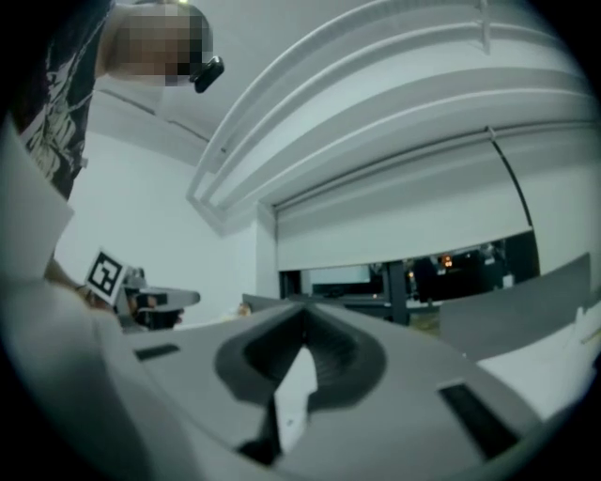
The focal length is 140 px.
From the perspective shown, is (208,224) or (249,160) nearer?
(249,160)

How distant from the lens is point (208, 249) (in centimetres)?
150.0

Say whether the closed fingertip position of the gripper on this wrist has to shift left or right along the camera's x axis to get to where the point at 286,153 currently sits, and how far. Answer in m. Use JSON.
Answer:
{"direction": "left", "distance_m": 0.118}

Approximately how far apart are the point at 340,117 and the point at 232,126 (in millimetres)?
668

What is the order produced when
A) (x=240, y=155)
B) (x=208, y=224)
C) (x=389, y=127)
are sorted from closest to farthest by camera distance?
(x=389, y=127) < (x=240, y=155) < (x=208, y=224)

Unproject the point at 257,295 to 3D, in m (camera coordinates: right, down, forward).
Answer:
(-0.357, 0.451, 1.031)

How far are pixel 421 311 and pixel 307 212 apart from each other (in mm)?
1006

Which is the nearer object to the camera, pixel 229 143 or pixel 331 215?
pixel 331 215

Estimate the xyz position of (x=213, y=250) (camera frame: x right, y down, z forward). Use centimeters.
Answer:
(-109.4, 15.6, 155.3)

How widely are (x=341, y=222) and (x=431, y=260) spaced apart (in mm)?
579

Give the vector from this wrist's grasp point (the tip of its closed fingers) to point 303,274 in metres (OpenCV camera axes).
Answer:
(0.009, 0.300, 1.211)

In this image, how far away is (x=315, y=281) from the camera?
3.765 feet

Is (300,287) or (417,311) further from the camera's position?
(300,287)

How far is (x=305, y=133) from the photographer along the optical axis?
813 millimetres

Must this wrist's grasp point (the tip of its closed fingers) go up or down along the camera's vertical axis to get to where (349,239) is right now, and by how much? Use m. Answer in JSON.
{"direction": "up", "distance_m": 0.044}

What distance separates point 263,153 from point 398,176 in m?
1.07

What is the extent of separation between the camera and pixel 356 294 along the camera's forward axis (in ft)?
2.95

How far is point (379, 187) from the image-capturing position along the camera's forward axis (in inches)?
30.79

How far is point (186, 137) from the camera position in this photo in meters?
1.53

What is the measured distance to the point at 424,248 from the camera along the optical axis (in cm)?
58.5

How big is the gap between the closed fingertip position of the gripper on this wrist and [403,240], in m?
0.77

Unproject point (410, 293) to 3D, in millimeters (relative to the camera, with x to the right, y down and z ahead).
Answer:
(593, 310, 644)

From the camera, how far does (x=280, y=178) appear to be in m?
1.07

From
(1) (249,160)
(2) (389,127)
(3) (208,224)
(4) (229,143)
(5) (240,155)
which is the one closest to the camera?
(2) (389,127)

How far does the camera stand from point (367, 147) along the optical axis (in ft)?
2.27

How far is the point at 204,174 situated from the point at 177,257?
0.92 metres

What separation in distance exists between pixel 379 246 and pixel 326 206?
0.47 m
